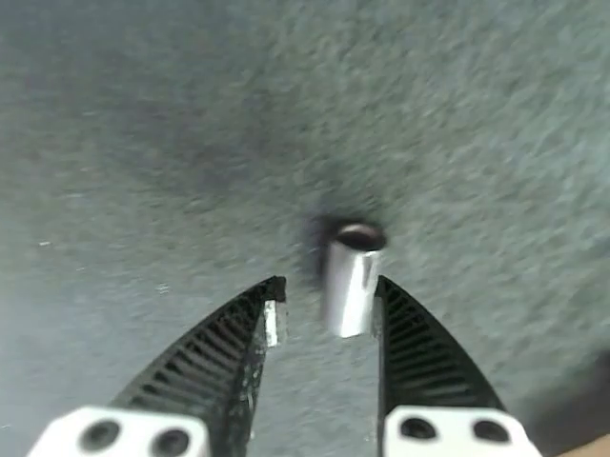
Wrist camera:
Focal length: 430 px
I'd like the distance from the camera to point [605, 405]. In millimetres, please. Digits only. 172
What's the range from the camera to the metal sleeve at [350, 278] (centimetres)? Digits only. 14.7
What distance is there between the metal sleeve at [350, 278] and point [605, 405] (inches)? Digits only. 4.8
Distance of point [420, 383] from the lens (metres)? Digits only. 0.089
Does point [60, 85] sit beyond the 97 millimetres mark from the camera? Yes
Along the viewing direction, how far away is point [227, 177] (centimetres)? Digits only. 14.6
